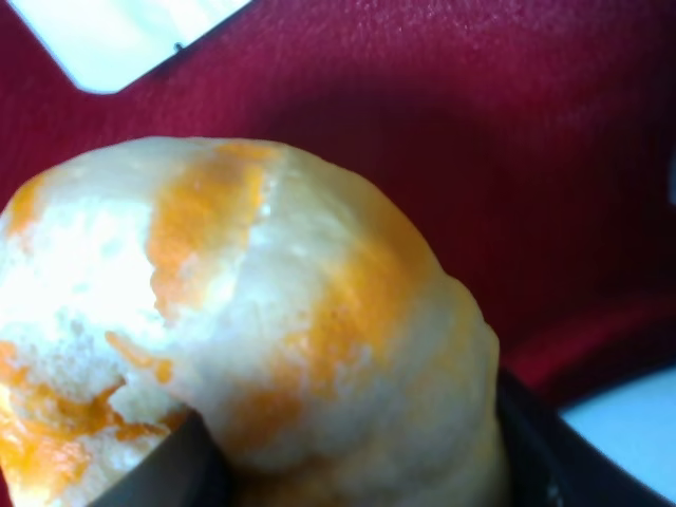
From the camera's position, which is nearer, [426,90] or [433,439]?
[433,439]

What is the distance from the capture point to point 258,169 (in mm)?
95

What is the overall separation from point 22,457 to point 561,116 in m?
0.145

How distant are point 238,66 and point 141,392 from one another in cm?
10.3

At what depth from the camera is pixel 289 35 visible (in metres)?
0.164

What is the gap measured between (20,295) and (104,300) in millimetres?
15

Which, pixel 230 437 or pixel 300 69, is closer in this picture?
pixel 230 437

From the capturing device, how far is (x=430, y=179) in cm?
17.6

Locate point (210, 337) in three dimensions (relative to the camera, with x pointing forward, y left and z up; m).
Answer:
(0.082, 0.017, -0.010)

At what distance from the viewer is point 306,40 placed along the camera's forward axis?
0.164 metres

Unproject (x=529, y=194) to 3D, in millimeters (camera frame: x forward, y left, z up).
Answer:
(177, -51, 17)

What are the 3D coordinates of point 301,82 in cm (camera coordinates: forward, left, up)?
(16.8, 1.1, 4.6)

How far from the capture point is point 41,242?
3.65 inches

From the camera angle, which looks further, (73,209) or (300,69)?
(300,69)

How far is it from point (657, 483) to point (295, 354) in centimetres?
16.7

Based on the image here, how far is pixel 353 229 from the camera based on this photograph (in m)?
0.090

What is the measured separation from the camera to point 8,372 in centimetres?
9.4

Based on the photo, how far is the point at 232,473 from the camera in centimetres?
8.8

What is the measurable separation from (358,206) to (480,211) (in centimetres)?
9.2

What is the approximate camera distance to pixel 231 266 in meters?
0.084

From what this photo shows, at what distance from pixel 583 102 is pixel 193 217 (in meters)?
0.121
